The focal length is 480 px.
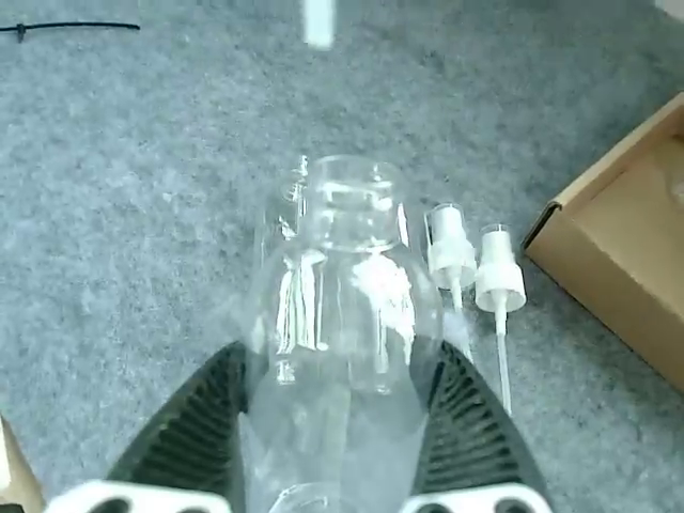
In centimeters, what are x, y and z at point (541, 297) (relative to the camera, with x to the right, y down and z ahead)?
(9.4, 2.1, 24.3)

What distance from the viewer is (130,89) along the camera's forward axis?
11.71 inches

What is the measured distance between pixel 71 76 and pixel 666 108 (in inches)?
13.70

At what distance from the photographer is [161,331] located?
222 millimetres

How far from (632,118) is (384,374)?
0.935 feet

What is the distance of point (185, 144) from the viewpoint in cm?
27.8

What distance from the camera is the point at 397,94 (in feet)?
1.017

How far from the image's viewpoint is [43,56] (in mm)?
307

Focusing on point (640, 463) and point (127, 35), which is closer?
point (640, 463)

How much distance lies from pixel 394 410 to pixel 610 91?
297 mm

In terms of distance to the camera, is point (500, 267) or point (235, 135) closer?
point (500, 267)

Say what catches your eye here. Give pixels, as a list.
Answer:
- clear open-necked bottle [340, 290]

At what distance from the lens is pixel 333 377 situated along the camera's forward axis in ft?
0.401

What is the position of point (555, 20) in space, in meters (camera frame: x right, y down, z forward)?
(0.150, -0.176, 0.361)

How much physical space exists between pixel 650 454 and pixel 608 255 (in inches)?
3.46

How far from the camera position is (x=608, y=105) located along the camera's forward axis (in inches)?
12.55

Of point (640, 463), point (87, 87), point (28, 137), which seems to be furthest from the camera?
point (87, 87)

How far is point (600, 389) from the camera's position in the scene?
222 millimetres
